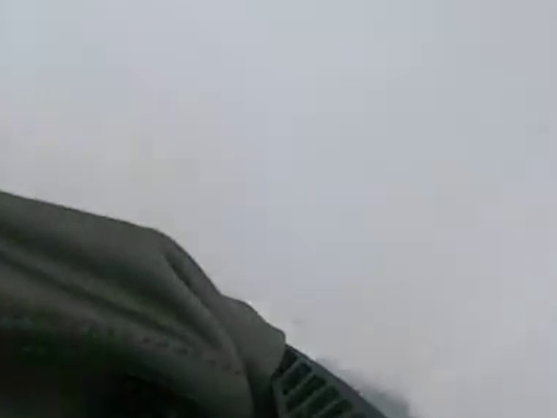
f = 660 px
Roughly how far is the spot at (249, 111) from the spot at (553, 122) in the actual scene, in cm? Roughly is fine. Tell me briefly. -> Straight line: 24 cm.
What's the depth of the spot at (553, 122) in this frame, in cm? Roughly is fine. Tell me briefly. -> 53 cm.
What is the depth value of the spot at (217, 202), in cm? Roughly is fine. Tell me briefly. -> 57 cm from the camera.
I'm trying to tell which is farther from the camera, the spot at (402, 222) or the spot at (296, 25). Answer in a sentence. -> That would be the spot at (402, 222).
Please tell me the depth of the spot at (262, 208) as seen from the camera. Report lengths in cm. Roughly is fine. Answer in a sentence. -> It's about 58 cm away.
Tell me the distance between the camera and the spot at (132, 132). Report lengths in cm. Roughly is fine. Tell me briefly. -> 54 cm.
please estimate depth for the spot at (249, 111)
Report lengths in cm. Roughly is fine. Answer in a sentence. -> I'd say 53 cm.
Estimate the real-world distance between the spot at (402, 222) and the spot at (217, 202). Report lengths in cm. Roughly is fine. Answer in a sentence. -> I'd say 17 cm.
